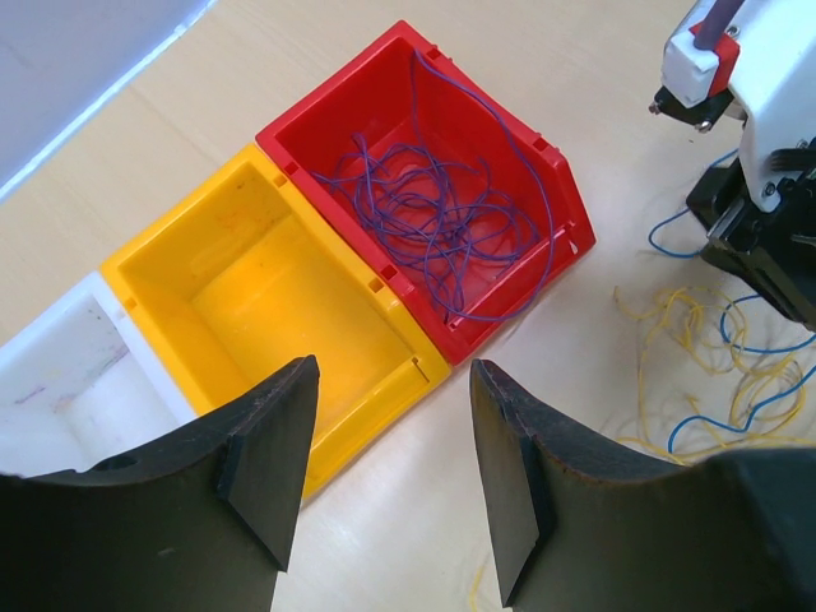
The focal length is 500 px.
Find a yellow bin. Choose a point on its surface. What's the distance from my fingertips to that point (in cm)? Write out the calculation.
Where the fingertips would meet: at (392, 367), depth ≈ 14.9 cm
Yellow bin: at (239, 286), depth ≈ 36.1 cm
Forward = object depth - fingertip depth = 36.1 - 14.9 = 21.2 cm
Right of the fingertips ≈ -11.9 cm
Down from the fingertips ≈ -3.6 cm
Total distance = √(forward² + right² + down²) = √(21.2² + (-11.9)² + (-3.6)²) = 24.6 cm
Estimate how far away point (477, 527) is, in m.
0.309
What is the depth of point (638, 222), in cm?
34.1
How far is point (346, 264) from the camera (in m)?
0.274
